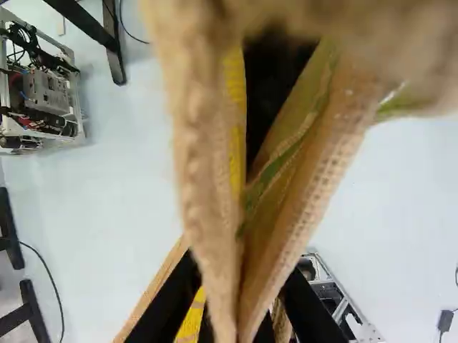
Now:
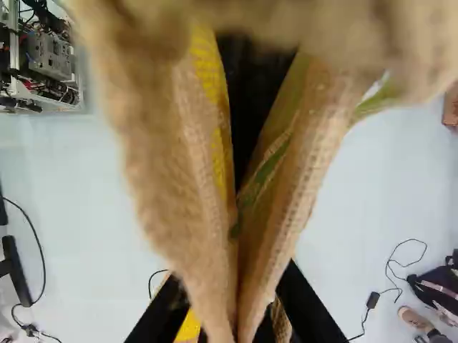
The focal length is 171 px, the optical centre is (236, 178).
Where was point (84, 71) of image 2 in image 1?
[82, 104]
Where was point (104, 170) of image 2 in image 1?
[111, 200]
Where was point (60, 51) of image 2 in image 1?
[56, 86]
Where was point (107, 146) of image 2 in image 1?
[112, 175]
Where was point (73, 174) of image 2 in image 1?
[81, 209]
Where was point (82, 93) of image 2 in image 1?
[82, 125]
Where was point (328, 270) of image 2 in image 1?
[383, 290]
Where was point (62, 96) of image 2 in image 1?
[62, 130]
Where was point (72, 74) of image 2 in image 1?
[70, 107]
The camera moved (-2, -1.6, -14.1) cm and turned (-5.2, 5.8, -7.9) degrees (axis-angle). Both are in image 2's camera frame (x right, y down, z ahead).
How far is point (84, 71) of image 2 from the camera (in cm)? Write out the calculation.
Match in image 1: (82, 104)
Lens distortion: too large to triangulate
Depth by eye ~ 102.2 cm
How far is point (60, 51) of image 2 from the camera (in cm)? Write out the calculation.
Match in image 1: (56, 86)
Lens distortion: too large to triangulate
Depth by eye ~ 84.3 cm
